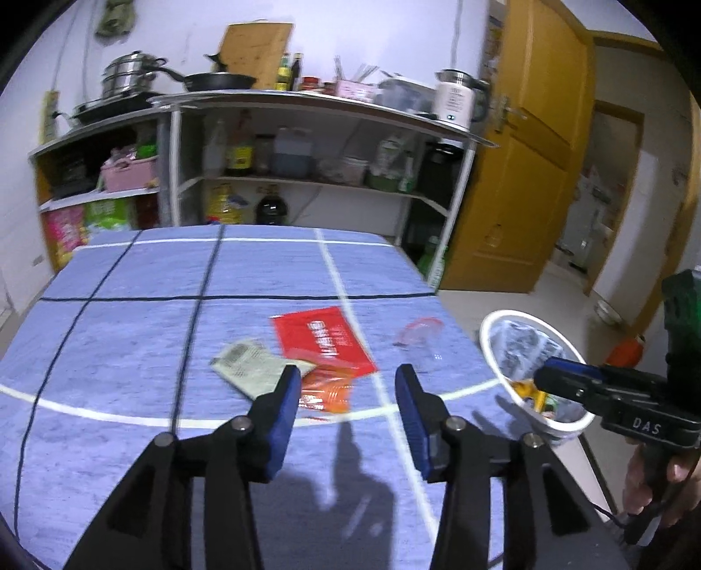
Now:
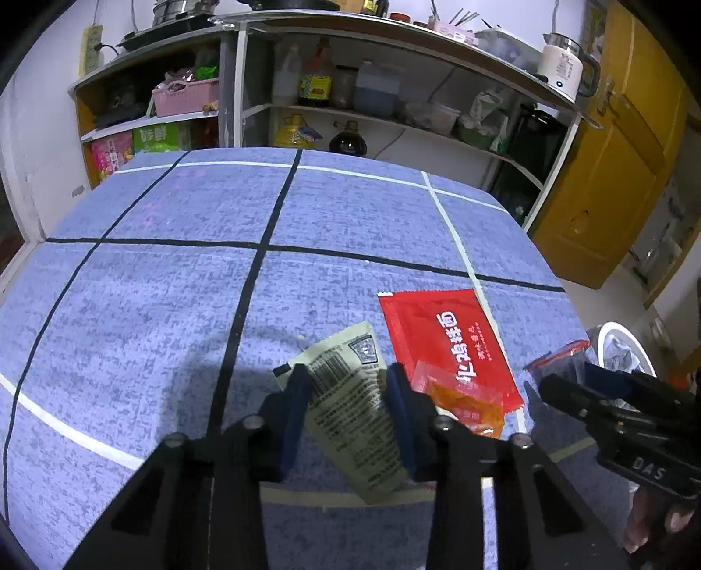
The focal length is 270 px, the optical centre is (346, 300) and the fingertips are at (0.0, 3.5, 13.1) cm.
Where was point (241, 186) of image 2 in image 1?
[182, 258]
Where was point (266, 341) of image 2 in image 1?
[204, 348]
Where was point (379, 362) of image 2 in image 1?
[268, 351]
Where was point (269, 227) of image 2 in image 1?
[204, 285]
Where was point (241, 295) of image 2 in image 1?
[189, 325]
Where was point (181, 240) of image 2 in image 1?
[148, 297]
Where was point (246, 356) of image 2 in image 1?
[193, 356]
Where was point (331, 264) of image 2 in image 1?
[242, 303]
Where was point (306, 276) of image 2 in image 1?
[227, 312]
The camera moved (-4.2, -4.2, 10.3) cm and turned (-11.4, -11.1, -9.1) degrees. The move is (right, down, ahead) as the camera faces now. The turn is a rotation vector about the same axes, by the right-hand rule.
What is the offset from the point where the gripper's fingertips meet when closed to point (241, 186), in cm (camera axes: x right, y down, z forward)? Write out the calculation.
Same point in image 1: (182, 258)
Lens distortion: too large to triangulate
Depth by eye ≈ 23.7 cm
Right of the camera ≈ -10.5 cm
Down from the camera ≈ -11.4 cm
Offset = (right, down, depth) − fingertips = (-10.5, -11.4, 23.7) − (0.0, 3.5, 13.1) = (-10.5, -14.9, 10.6) cm
Between the fingers? no
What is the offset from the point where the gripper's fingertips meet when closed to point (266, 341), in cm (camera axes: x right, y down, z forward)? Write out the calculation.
Same point in image 1: (204, 348)
Lens distortion: noticeable, but triangulation still works here
Without the rotation = (204, 348) rotated by (11.4, 11.1, 9.1) degrees = (265, 275)
Parallax in y = 275 − 341 = -66 px
Pixels from centre = 275 − 300 = -25 px
Depth = (focal length × move down − pixels from centre × move ahead) / parallax = (270 × (-4.2) − (-25) × 10.3) / (-66) = (-1134 − (-257.5)) / (-66) = -876.5 / (-66) = 13.3 cm
Right of the camera ≈ -4.1 cm
Down from the camera ≈ 2.1 cm
Offset = (right, down, depth) − fingertips = (-4.1, 2.1, 13.3) − (0.0, 3.5, 13.1) = (-4.1, -1.4, 0.2) cm
Between the fingers? maybe
